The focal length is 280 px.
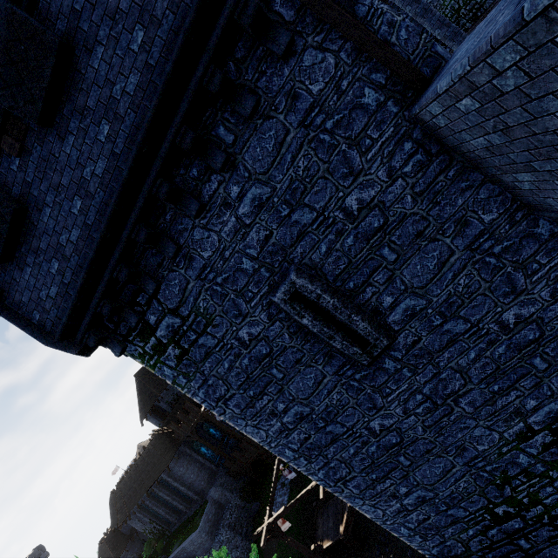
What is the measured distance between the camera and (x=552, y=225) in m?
4.54

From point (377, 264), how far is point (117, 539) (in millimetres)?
61494

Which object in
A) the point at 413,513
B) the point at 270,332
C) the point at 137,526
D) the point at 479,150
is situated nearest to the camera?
the point at 479,150

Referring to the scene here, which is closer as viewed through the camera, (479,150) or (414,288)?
(479,150)

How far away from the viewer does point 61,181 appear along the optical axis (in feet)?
17.0

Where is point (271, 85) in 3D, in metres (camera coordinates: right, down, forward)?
(-0.12, -3.18, 4.58)

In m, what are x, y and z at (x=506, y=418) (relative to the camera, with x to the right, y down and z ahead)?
(4.65, 2.85, 5.71)

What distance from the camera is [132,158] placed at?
477 cm

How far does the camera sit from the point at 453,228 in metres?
4.79

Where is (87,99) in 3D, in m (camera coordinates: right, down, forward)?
(-3.20, -2.99, 4.66)

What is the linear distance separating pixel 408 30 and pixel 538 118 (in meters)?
2.50

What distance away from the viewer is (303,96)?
455 centimetres

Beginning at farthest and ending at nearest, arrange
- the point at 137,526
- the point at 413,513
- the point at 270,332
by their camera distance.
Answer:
1. the point at 137,526
2. the point at 413,513
3. the point at 270,332

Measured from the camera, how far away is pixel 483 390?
561 cm

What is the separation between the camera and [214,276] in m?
5.81

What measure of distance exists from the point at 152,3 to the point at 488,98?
473cm

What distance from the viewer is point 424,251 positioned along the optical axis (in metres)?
4.98

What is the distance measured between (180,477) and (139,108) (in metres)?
40.0

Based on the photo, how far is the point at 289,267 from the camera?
548cm

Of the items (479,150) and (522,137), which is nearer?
(522,137)

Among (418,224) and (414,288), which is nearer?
(418,224)

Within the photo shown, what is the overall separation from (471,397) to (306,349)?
3.47 m

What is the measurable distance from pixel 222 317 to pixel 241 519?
3554cm
